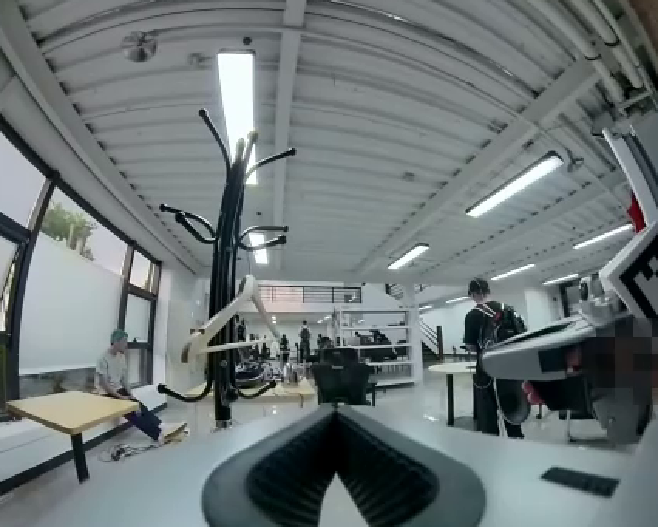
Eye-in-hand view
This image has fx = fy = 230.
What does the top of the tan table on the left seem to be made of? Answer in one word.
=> Wood
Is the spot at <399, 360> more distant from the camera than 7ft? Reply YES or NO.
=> YES.
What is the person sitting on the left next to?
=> The person is sitting next to the windows, behind a light tan table.
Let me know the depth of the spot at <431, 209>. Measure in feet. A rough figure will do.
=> 9ft.
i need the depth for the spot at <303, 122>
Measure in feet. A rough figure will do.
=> 6ft.
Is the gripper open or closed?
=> The gripper looks closed, with the tips of its fingers together.
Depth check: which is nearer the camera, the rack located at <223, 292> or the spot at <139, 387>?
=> The rack located at <223, 292>.
